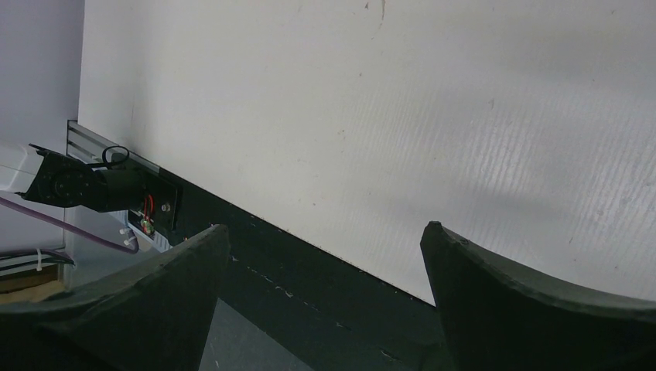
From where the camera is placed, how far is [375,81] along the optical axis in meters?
0.297

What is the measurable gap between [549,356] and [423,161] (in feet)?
0.732

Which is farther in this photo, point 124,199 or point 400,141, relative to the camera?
point 124,199

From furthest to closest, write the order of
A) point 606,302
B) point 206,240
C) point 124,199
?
point 124,199, point 206,240, point 606,302

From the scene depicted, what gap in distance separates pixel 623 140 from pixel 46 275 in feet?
3.291

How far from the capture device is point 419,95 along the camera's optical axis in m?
0.276

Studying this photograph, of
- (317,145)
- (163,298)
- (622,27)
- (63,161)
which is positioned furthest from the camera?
(63,161)

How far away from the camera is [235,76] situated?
39.5 cm

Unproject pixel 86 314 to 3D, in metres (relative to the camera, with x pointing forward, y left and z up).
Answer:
(0.061, 0.045, -0.023)

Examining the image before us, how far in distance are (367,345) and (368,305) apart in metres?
0.040

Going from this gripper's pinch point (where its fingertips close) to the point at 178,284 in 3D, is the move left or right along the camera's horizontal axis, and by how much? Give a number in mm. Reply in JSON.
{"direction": "left", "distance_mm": 43}

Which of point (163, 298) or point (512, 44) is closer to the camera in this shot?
point (163, 298)

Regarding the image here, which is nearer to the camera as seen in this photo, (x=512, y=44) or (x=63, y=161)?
(x=512, y=44)

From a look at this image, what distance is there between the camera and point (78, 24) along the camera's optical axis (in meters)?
0.633

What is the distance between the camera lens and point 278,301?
38.1 centimetres

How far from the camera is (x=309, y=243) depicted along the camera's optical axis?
35.1cm

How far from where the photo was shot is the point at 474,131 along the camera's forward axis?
0.254 meters

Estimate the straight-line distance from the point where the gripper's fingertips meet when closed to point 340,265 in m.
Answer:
0.191

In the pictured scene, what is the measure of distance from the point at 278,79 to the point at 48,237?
68.4 cm

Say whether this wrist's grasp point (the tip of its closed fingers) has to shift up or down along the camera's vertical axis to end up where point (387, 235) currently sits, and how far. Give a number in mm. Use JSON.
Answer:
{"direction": "down", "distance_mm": 24}

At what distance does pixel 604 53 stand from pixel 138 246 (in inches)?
24.68

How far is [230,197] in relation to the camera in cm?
41.5

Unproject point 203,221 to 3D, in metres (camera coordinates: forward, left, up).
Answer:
(0.447, 0.167, -0.044)

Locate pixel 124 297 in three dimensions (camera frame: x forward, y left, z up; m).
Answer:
(0.073, 0.045, -0.024)

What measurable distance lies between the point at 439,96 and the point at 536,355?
231 millimetres

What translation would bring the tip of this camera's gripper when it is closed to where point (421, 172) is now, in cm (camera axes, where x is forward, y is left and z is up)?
(13.0, -7.9, 3.1)

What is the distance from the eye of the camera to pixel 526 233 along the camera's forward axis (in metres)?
0.240
